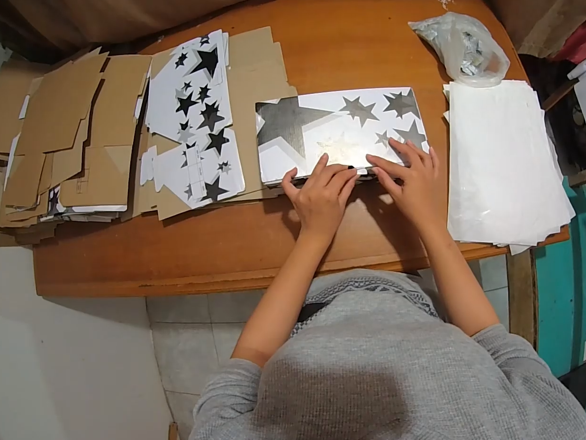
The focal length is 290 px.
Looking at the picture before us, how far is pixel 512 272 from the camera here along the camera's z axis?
914 mm

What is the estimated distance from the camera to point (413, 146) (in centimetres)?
43.2

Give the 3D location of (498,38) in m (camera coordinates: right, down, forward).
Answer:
(0.533, -0.521, 0.539)

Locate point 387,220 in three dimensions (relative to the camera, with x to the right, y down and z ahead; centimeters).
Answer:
(17.8, 0.0, 53.6)

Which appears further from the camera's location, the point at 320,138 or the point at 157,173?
the point at 157,173

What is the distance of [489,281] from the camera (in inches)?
43.52

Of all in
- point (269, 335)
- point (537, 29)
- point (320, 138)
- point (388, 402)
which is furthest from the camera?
point (537, 29)

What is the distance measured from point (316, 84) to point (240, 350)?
530 millimetres

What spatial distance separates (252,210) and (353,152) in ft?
0.742

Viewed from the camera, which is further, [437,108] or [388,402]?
[437,108]

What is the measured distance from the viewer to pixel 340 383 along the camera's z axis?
208 mm

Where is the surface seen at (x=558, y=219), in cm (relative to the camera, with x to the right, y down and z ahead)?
(57.5, -0.6, 44.3)

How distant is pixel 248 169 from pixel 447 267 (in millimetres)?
392

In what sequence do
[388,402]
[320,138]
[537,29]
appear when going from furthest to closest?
[537,29], [320,138], [388,402]

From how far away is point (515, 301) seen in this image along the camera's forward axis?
908 mm

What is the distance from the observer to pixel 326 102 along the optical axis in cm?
46.4

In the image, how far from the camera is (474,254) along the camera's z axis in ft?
1.649

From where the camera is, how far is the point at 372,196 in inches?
21.36

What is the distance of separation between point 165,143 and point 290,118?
12.03 inches

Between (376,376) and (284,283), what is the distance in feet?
0.702

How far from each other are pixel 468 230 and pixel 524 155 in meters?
0.232

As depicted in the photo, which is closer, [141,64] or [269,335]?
[269,335]

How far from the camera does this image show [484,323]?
32.0 centimetres
